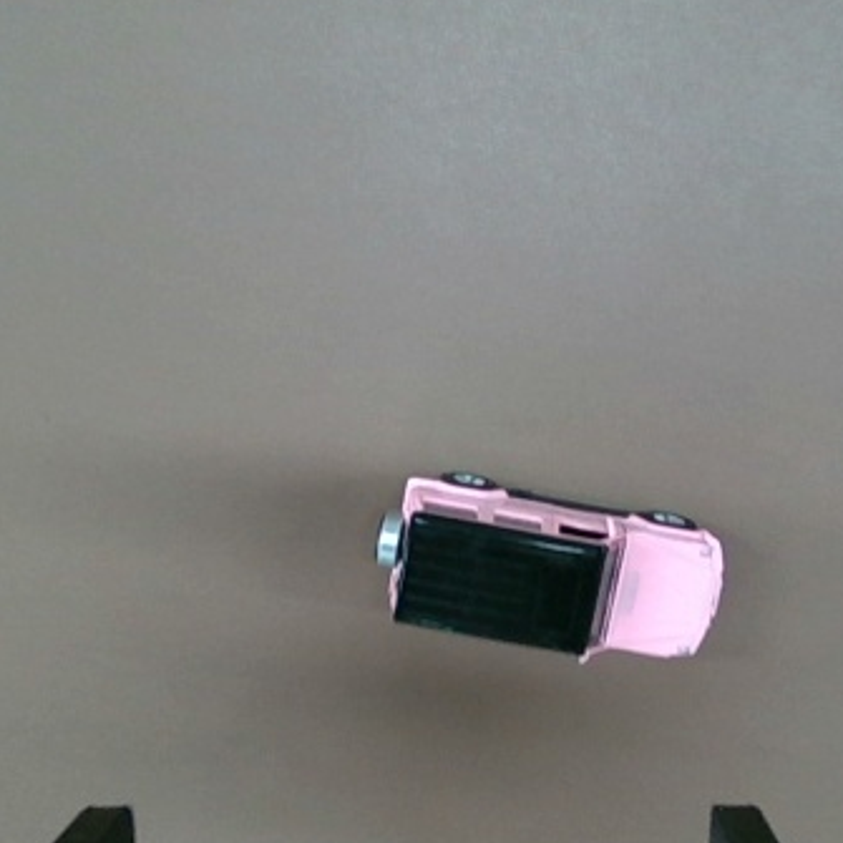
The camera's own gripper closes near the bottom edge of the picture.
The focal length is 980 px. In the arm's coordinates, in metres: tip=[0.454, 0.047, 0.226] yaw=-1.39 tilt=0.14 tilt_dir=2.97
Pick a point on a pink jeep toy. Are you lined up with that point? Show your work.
Pink jeep toy: at (491, 562)
Spot straight below the gripper: (481, 523)
Gap right in the image: about 0.004 m
Gap up in the image: about -0.013 m
Image right, in the arm's axes = (cos(yaw), sin(yaw)) = (cos(-1.39), sin(-1.39)) = (0.180, -0.984)
Image up, in the arm's axes = (-sin(yaw), cos(yaw)) = (0.984, 0.180)
Move = gap right * image right + gap up * image up = 0.004 * (0.180, -0.984) + (-0.013) * (0.984, 0.180) = (-0.012, -0.006) m
Goal = tip + move = (0.454, 0.047) + (-0.012, -0.006) = (0.442, 0.041) m
Length of the move = sqrt((-0.012)^2 + (-0.006)^2) = 0.013 m
Lined up (within 0.02 m)? 0.013 < 0.02, so yes
